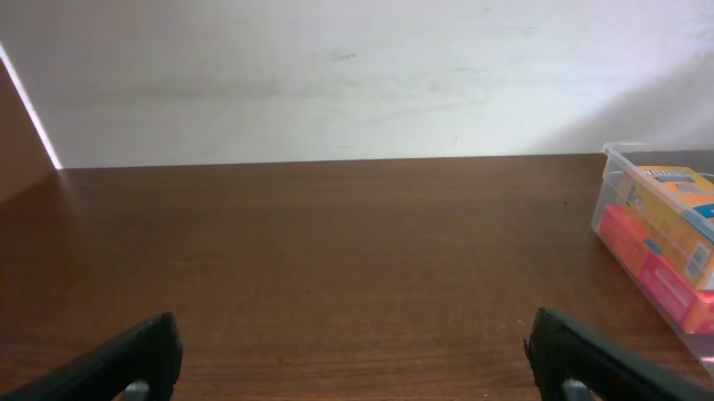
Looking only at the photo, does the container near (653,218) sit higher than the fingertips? Yes.
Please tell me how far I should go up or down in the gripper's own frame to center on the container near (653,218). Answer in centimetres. It's 8.5 cm down in the gripper's frame.
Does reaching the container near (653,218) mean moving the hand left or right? Hmm, right.
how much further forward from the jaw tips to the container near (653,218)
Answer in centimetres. Estimated 21.4 cm.
